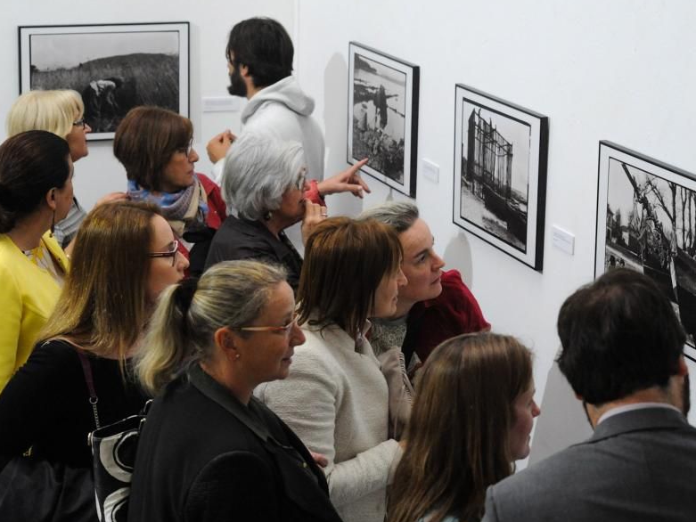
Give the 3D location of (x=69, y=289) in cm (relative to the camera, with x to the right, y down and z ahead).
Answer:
(-92, 10, 379)

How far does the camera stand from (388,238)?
3932mm

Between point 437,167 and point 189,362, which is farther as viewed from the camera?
point 437,167

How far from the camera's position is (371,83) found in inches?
312

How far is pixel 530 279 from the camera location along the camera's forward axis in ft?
19.7

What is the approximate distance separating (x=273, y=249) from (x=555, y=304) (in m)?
1.49

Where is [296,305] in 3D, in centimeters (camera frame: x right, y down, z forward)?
(-18, 16, 399)

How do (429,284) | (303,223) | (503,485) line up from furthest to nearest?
1. (303,223)
2. (429,284)
3. (503,485)

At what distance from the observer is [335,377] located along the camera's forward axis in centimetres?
378

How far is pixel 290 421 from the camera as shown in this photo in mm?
3703

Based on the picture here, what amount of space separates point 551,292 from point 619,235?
2.59 feet

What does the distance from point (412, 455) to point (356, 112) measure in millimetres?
5460

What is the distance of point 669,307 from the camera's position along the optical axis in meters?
2.49

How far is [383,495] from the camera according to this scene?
4.07 meters

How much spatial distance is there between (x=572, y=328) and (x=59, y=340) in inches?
70.5

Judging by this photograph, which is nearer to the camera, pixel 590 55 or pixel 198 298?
pixel 198 298

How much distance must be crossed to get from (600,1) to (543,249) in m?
1.34

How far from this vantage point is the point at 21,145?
467cm

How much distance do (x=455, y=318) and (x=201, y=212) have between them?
93.0 inches

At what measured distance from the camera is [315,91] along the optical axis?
915cm

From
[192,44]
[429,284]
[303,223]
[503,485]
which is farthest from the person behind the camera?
[192,44]

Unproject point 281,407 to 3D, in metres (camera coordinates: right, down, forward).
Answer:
(-0.22, 0.48, 3.70)

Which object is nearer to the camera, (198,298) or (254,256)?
(198,298)
